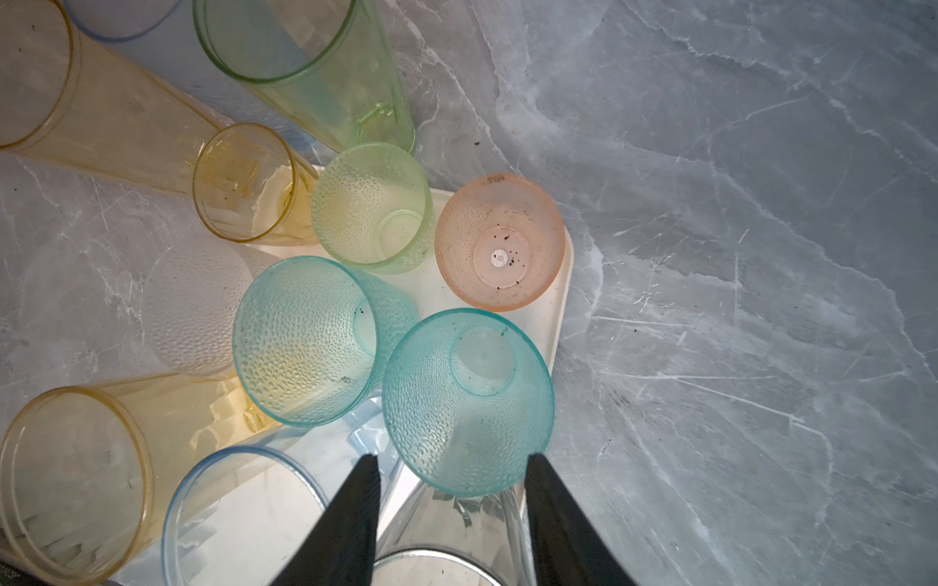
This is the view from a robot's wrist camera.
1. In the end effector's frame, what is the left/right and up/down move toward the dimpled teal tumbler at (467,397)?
right by 0.006 meters; down by 0.024 meters
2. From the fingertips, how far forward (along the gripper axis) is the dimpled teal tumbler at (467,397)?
~0.051 meters
